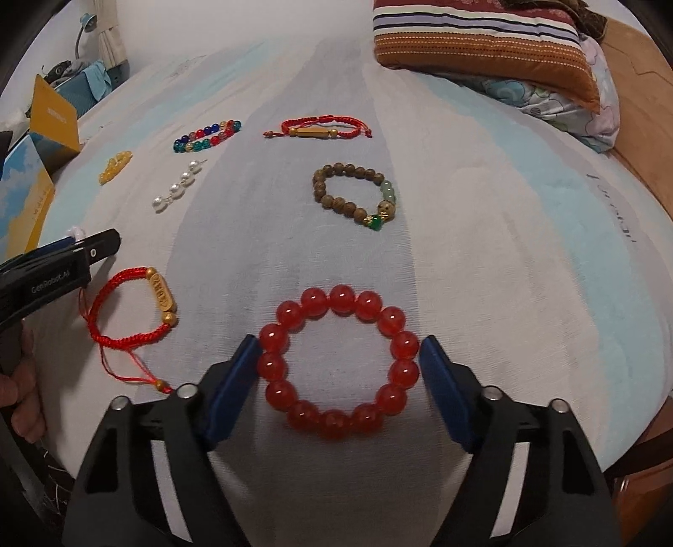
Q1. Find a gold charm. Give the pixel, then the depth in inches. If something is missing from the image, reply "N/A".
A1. column 160, row 295, 4 inches

